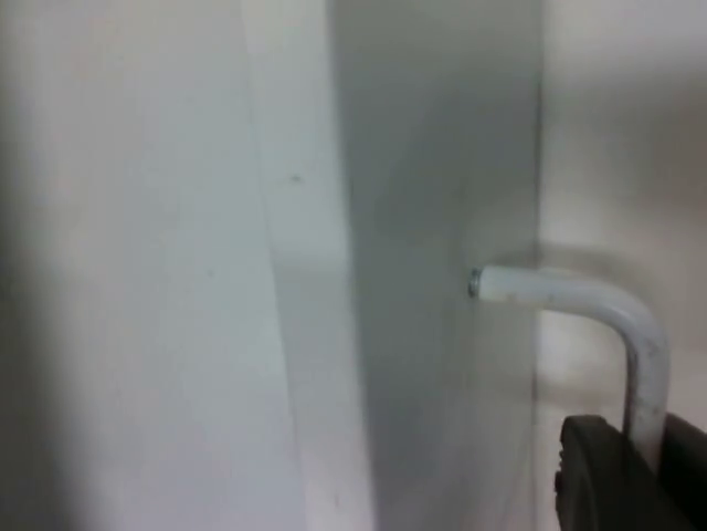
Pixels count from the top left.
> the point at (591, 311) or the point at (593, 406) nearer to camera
The point at (591, 311).
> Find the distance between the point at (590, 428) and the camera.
4.3 inches.
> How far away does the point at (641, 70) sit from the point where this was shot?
4.9 inches.
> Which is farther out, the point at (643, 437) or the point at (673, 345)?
The point at (673, 345).
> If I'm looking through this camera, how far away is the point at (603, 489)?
3.6 inches.
